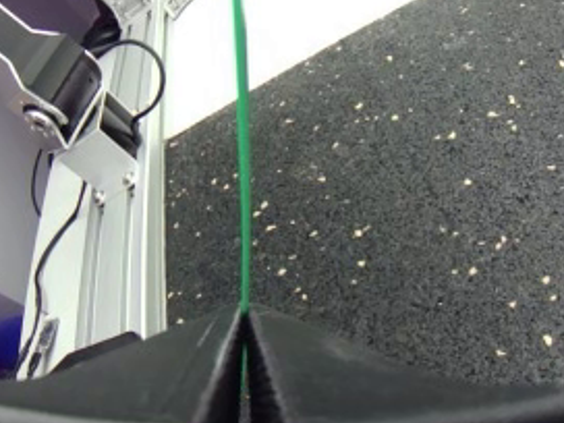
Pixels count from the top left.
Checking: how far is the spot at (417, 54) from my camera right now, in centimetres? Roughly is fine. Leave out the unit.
35
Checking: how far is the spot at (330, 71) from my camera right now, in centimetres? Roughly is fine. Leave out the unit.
40
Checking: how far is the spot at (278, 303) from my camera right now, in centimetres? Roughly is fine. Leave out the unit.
30
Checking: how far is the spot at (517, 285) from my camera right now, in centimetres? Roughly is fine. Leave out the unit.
23
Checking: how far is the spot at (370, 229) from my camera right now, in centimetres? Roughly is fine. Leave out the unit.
30
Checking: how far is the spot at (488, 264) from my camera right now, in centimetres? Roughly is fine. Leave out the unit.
24
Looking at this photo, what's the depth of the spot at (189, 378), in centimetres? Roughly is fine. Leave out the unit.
6
